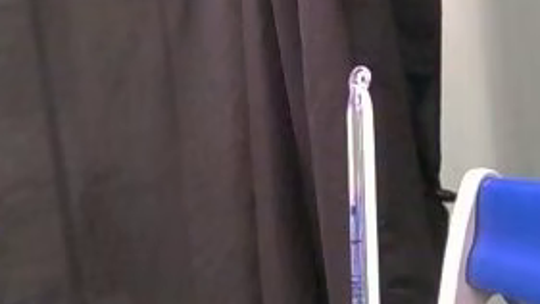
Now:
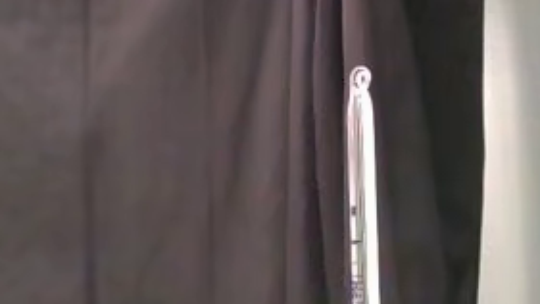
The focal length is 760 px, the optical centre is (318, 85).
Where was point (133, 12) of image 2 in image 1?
out of view
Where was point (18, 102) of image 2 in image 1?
out of view
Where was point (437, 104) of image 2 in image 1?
out of view
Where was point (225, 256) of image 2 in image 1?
[187, 90]
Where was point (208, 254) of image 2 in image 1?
[169, 90]
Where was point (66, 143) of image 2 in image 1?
out of view
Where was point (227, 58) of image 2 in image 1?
out of view
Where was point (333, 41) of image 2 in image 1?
out of view
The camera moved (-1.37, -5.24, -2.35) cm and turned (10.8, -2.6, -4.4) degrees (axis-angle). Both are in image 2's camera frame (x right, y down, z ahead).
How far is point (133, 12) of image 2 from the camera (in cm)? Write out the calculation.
In image 1: out of view, so can't triangulate
Depth by eye: about 126.4 cm
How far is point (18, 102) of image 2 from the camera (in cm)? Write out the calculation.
In image 1: out of view, so can't triangulate
Depth by eye: about 122.7 cm
